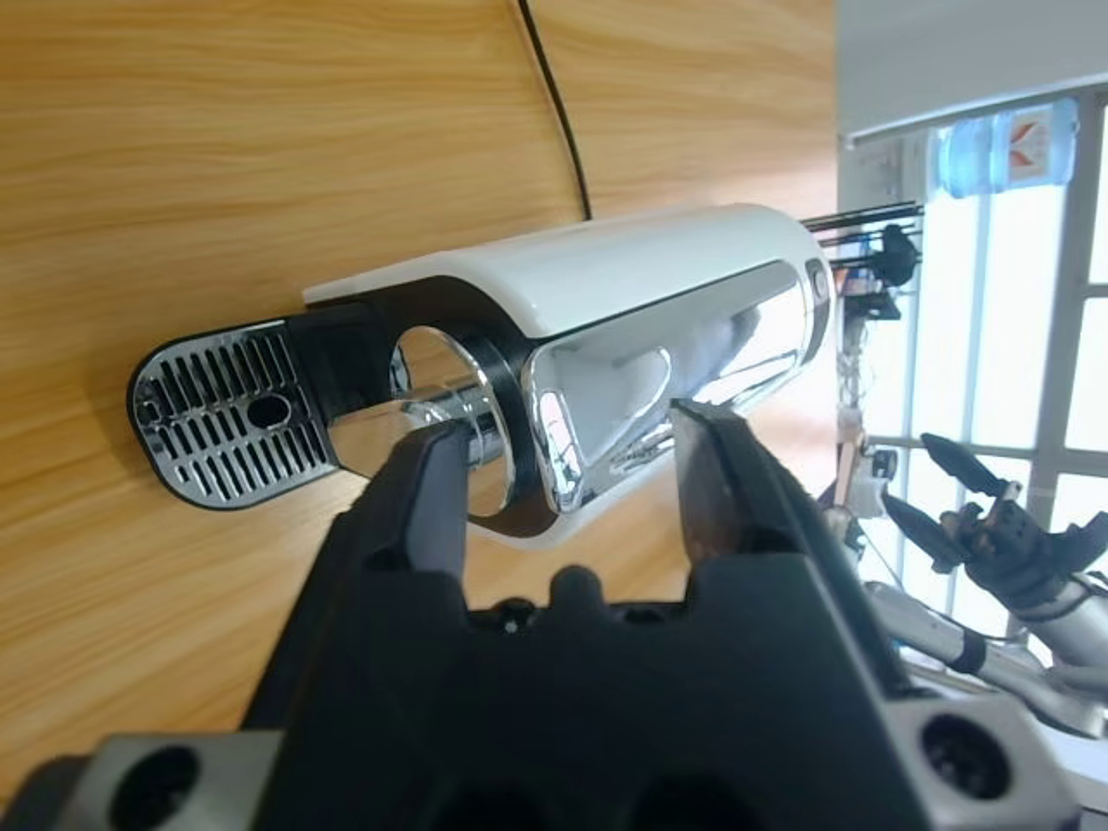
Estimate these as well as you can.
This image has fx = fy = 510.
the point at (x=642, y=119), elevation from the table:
0 mm
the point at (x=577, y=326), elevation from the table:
201 mm
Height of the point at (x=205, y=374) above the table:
25 mm
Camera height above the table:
307 mm
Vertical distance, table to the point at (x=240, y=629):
0 mm
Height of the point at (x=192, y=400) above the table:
25 mm
